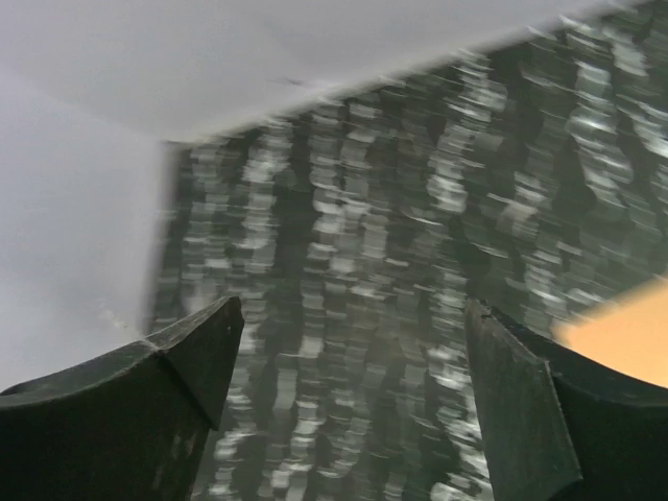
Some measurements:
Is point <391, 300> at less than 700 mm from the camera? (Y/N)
Y
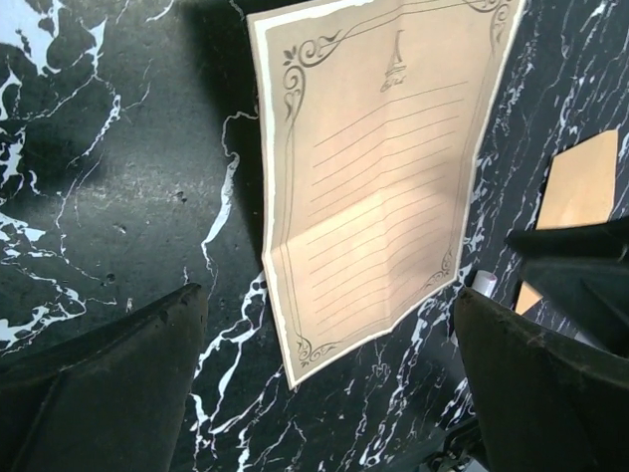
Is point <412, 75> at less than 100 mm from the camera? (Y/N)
N
